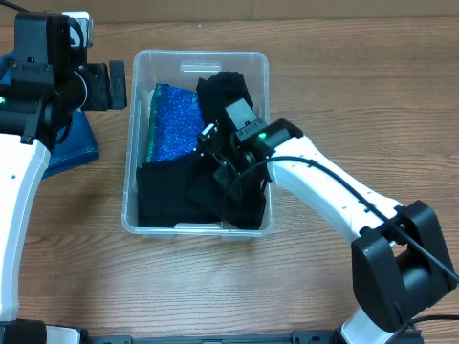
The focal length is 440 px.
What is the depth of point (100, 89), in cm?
61.3
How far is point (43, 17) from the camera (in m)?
0.471
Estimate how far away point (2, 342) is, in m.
0.375
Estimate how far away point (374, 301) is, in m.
0.468
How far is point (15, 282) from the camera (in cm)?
43.1
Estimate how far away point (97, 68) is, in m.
0.603
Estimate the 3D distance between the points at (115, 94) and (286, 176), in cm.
27.0
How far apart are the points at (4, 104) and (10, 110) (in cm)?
0.9
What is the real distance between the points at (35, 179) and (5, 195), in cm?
4.4
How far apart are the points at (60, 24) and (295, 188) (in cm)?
35.0
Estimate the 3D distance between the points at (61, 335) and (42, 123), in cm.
33.1
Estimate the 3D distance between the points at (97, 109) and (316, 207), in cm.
32.9
